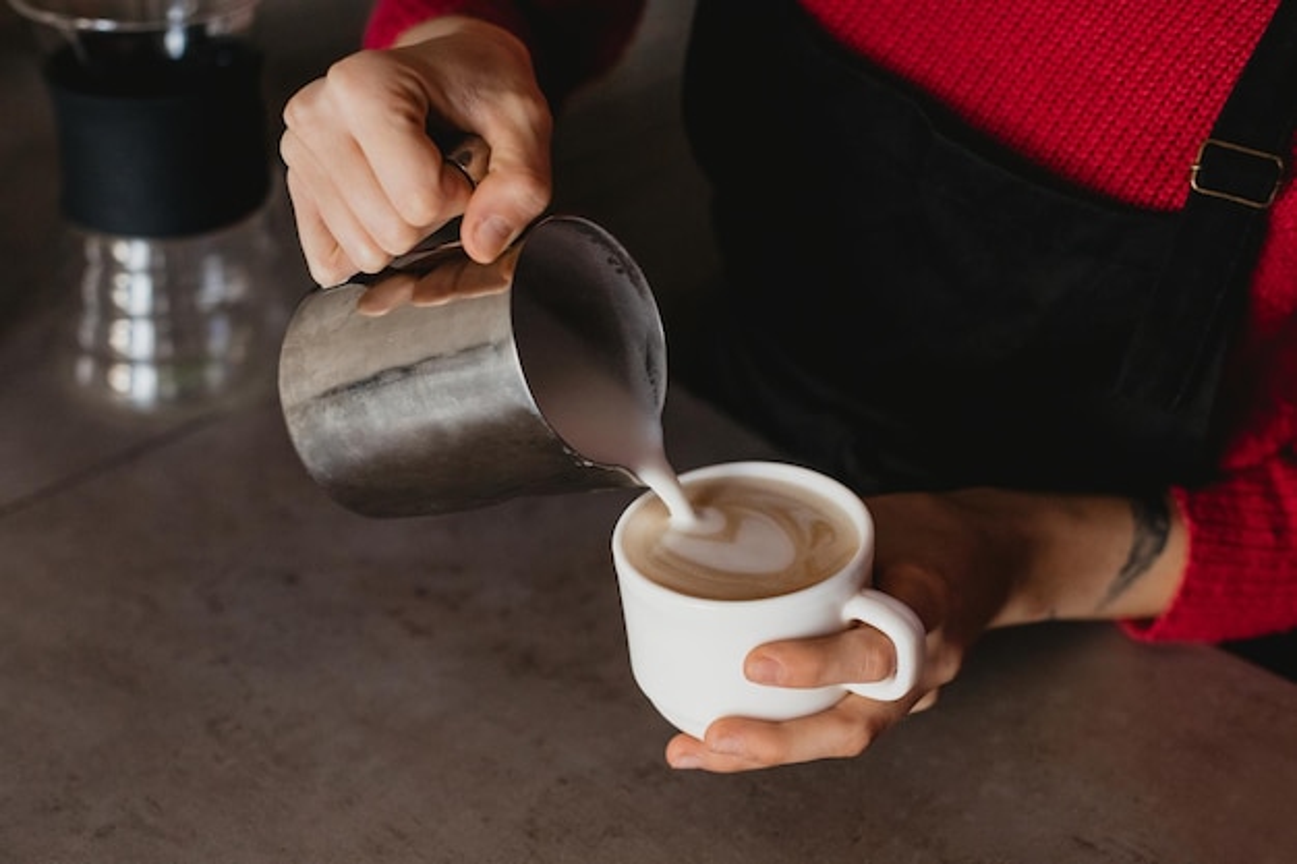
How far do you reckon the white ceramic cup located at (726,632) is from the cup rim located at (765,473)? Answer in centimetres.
10.6 cm.
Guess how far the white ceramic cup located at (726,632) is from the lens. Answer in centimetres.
85.1 cm.
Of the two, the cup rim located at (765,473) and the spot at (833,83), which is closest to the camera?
The cup rim located at (765,473).
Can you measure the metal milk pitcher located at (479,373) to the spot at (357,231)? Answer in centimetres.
8.7 cm.
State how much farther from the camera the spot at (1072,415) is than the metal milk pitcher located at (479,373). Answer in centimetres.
24.4 cm.
